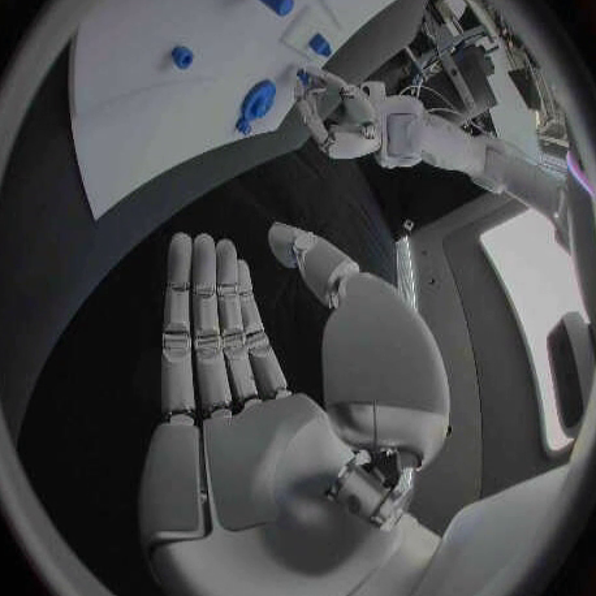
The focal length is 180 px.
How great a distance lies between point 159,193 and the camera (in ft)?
0.682

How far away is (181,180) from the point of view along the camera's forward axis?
0.239 meters

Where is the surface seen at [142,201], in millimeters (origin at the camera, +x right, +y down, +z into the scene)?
(-230, -115, 180)

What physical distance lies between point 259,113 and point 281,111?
0.426 feet

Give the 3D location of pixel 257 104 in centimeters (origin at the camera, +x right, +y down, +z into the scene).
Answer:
(-6.0, -23.6, 19.8)

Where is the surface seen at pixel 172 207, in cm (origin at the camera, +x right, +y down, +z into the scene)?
(-24.4, -14.1, 27.0)

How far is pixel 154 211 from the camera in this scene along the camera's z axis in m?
0.224

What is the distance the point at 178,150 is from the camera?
0.545 feet

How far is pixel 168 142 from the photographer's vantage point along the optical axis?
0.139 meters

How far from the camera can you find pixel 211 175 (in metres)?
0.316

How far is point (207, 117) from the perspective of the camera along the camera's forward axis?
0.527 feet

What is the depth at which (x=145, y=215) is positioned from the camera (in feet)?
0.684

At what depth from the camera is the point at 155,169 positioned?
0.510 feet
